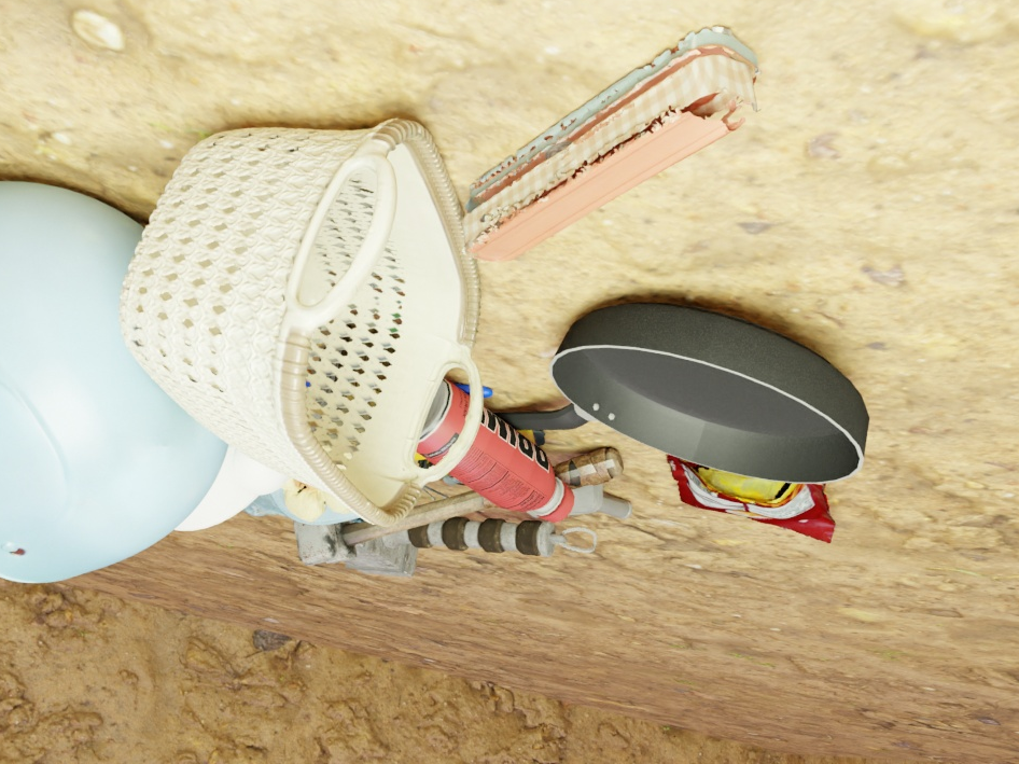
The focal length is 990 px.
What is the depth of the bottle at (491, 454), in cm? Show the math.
Opposite edges: (428, 413), (567, 515)
Real size across the view ≈ 14.4 cm
Size in the image = √((567 - 428)² + (515 - 413)²) = 172 px
Depth = focal length · real size / size in the image = 990 · 14.4 / 172 = 82.9 cm
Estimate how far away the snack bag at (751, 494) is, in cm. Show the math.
Opposite edges: (671, 472), (831, 515)
Real size across the view ≈ 14.4 cm
Size in the image = √((831 - 671)² + (515 - 472)²) = 166 px
Depth = focal length · real size / size in the image = 990 · 14.4 / 166 = 85.9 cm
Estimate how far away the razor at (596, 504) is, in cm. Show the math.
Opposite edges: (572, 504), (632, 508)
Real size across the view ≈ 6.0 cm
Size in the image = √((632 - 572)² + (508 - 504)²) = 60 px
Depth = focal length · real size / size in the image = 990 · 6.0 / 60 = 99.0 cm
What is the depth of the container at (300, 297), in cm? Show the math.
Opposite edges: (390, 119), (387, 526)
Real size across the view ≈ 23.2 cm
Size in the image = √((390 - 387)² + (526 - 119)²) = 407 px
Depth = focal length · real size / size in the image = 990 · 23.2 / 407 = 56.4 cm
